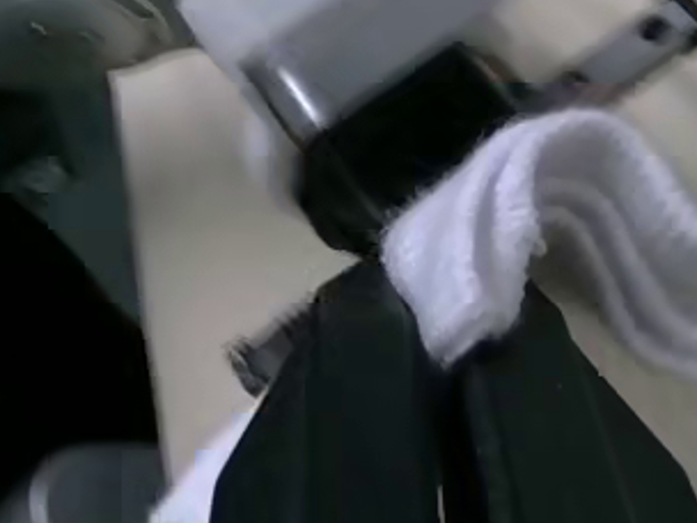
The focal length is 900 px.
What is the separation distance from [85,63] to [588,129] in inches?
8.00

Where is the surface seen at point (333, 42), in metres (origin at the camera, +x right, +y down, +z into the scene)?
(-0.003, -0.035, 0.141)

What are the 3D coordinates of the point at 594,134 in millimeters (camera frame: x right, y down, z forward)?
(24, -12, 88)

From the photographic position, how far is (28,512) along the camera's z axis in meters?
0.399

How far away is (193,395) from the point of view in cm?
25.7

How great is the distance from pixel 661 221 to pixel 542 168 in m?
0.016

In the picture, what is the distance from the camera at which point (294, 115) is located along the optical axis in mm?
149

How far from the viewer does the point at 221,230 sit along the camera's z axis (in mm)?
290

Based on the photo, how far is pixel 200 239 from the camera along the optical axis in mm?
292

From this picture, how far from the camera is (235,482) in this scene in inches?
2.64

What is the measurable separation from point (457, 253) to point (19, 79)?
22.2cm

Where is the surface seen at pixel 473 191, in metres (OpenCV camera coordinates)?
(0.011, -0.006, 0.082)

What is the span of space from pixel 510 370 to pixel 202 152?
0.257 m

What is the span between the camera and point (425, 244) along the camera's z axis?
80mm

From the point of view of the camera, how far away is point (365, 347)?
7.2 cm

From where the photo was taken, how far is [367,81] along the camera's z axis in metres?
0.147
